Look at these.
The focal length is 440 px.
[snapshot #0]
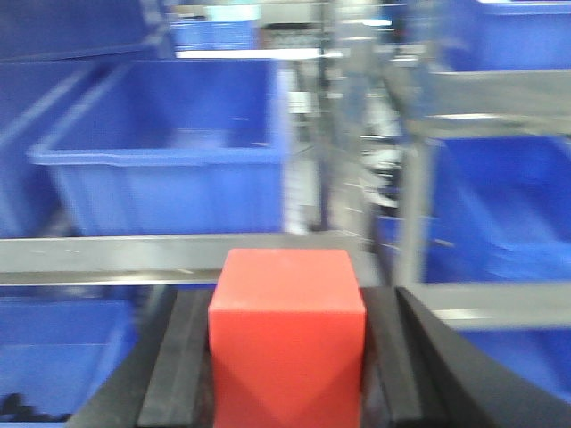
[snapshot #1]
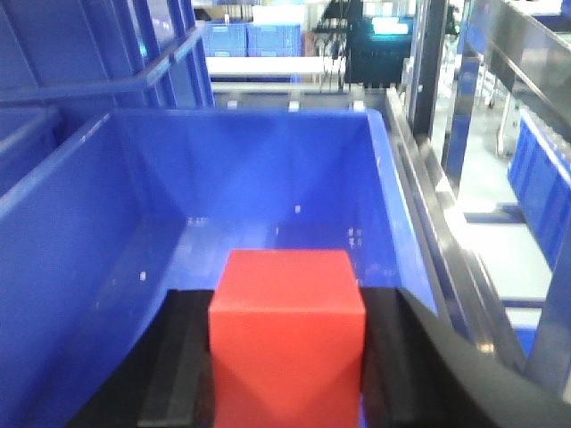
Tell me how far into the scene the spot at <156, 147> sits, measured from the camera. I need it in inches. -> 22.7 inches
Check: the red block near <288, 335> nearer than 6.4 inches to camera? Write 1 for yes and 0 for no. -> 1
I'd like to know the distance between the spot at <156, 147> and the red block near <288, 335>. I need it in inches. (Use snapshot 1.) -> 20.5 inches
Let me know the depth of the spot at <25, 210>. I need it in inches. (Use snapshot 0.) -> 28.9 inches
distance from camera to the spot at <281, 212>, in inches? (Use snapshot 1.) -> 24.1 inches
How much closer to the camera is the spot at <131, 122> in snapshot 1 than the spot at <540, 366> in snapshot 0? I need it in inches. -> 23.0 inches
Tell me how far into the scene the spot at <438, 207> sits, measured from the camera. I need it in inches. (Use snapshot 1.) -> 25.5 inches
